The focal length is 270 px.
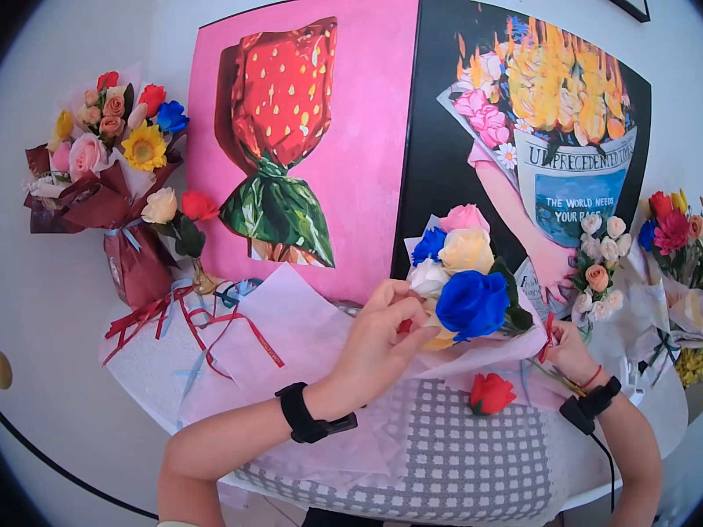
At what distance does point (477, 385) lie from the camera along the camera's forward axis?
0.311 meters

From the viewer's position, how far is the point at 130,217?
37.7 centimetres

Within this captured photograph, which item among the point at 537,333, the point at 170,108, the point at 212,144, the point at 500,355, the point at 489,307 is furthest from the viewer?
the point at 212,144

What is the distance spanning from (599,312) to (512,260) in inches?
7.82

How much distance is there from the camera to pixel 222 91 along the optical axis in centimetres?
37.9

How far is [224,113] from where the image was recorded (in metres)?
0.396

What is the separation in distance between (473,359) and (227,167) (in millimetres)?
485

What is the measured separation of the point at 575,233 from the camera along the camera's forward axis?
1.149 ft

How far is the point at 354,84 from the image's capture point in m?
0.337

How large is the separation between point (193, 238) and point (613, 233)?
723mm

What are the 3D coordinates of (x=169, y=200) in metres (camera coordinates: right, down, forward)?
(-0.306, -0.103, 0.368)

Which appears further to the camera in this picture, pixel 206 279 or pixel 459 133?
pixel 206 279

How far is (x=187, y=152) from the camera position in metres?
0.442

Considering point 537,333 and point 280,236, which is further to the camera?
point 280,236

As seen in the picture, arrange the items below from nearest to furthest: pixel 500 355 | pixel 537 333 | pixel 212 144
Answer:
pixel 500 355
pixel 537 333
pixel 212 144

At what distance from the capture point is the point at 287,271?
0.491 meters

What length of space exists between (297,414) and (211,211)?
395mm

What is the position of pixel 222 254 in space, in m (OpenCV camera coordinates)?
(-0.272, -0.018, 0.524)

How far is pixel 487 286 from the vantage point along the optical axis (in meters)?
0.203

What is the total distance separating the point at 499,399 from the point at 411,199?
0.328 metres

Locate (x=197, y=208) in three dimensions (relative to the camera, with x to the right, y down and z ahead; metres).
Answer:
(-0.276, -0.095, 0.419)

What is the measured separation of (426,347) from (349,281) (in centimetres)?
24.4

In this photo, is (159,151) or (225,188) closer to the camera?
(159,151)
